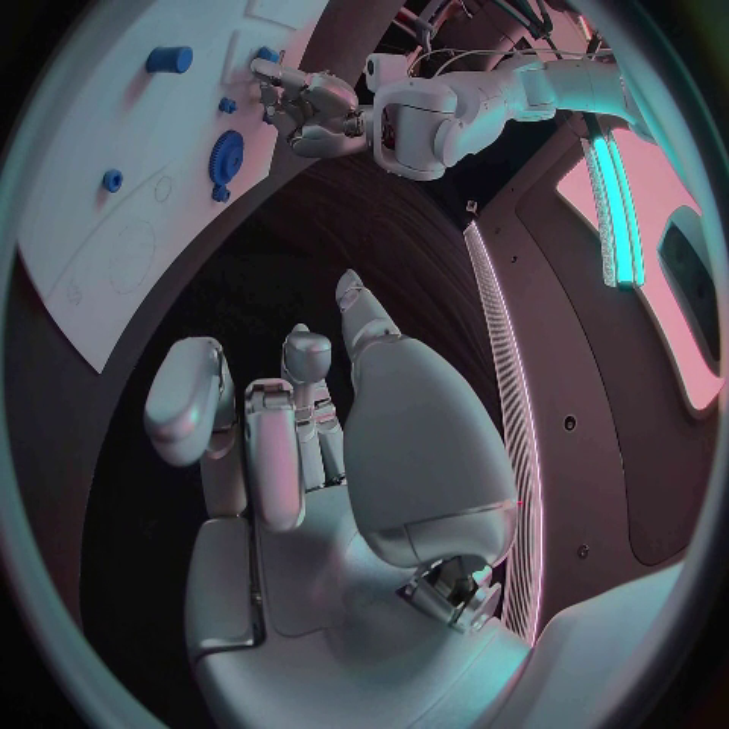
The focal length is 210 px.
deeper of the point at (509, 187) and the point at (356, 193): the point at (509, 187)
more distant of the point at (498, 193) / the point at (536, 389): the point at (498, 193)
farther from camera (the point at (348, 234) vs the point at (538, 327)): the point at (538, 327)
